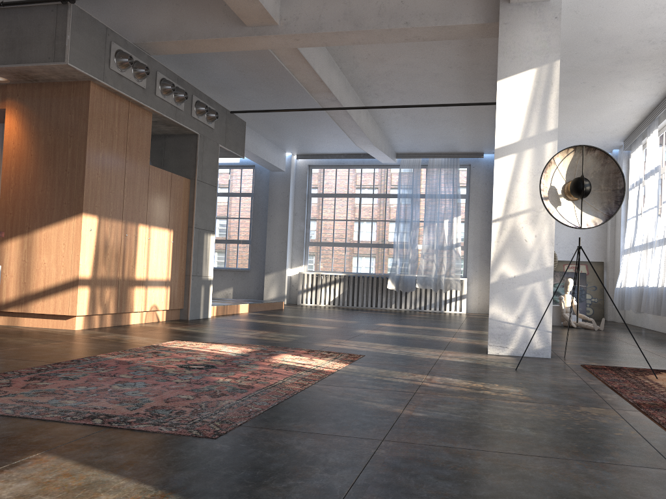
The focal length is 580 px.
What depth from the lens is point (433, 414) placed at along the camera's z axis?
287 cm

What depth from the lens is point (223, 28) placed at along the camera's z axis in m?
6.56

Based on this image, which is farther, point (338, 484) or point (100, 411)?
point (100, 411)

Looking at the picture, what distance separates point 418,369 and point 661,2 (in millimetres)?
5280

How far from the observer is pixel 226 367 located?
4.02 metres

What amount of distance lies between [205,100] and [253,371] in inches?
230

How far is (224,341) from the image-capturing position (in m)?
5.73

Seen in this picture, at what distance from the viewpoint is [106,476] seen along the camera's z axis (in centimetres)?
181

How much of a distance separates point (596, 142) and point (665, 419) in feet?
36.2

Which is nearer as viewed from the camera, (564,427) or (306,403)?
(564,427)

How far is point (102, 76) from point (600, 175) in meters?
5.23

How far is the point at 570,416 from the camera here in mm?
2961

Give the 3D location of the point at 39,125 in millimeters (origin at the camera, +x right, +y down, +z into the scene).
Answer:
(-3514, -1510, 6370)

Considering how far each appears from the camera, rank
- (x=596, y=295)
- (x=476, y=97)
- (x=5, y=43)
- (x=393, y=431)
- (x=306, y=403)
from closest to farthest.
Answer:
(x=393, y=431), (x=306, y=403), (x=5, y=43), (x=476, y=97), (x=596, y=295)

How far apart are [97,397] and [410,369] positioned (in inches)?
88.8

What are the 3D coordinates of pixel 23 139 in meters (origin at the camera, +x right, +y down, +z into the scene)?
(-3.71, -1.37, 6.41)

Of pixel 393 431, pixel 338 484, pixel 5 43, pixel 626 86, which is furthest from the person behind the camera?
pixel 626 86

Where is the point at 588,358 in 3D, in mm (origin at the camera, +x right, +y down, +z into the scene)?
(2242, 936, 5593)

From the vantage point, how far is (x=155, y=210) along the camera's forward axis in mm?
7542

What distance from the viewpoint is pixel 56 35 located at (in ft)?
19.0

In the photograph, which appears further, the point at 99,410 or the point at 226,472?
the point at 99,410

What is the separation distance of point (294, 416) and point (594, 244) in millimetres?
12676

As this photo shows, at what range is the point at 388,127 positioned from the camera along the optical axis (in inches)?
481
